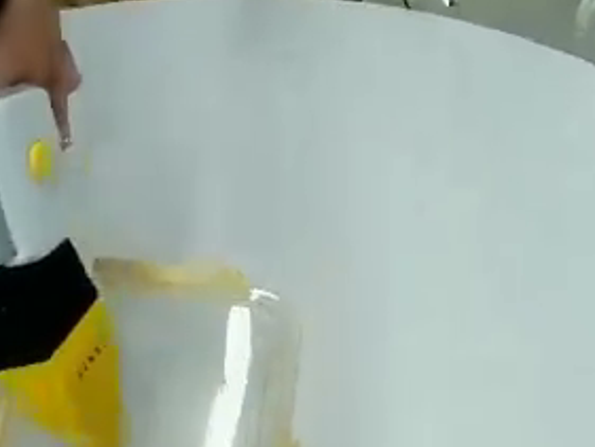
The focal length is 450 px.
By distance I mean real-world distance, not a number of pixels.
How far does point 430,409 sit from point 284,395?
3.26 inches

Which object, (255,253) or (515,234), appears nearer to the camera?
(255,253)

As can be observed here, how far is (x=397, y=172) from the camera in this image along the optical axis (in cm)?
30.7

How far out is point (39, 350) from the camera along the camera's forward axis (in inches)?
2.86

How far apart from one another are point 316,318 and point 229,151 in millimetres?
130

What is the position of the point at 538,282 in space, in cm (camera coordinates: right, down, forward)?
(17.1, 3.3, 27.5)

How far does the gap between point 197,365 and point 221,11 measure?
0.34 m

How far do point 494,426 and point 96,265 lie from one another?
0.836 ft

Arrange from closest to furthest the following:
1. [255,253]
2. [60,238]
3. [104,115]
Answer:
[60,238] < [255,253] < [104,115]

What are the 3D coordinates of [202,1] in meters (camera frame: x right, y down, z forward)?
(-0.082, -0.234, 0.418)

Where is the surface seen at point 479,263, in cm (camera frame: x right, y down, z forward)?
(12.2, 2.2, 27.6)

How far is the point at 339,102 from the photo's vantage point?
34.0cm

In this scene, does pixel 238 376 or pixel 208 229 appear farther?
pixel 208 229

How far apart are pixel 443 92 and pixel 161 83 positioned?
23.8 cm

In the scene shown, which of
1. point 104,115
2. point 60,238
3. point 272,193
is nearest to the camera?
point 60,238

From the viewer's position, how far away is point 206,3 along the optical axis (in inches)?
16.36

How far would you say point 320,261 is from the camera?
26.1 cm

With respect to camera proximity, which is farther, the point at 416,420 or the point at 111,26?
the point at 111,26

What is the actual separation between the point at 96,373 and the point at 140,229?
0.604 feet

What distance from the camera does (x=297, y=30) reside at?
394 mm

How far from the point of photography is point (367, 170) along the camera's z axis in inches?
12.00

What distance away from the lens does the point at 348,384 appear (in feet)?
0.73

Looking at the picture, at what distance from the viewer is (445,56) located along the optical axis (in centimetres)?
39.9
